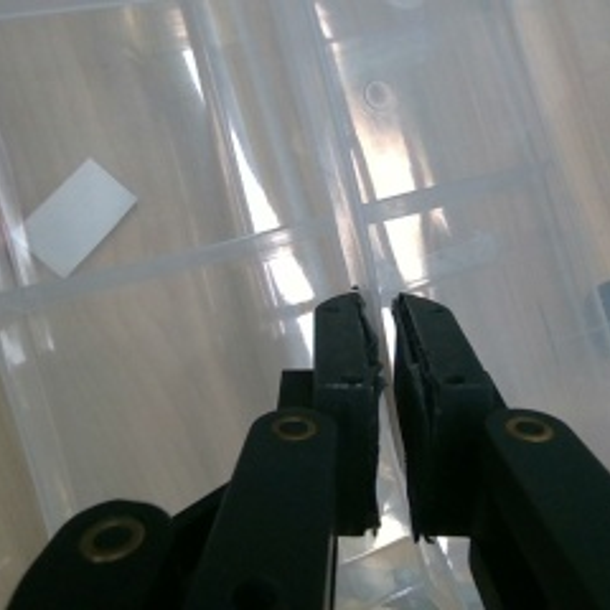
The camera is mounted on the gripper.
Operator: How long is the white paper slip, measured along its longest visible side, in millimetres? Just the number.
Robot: 52
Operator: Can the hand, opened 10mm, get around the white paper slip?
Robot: no
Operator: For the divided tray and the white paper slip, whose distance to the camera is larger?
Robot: divided tray
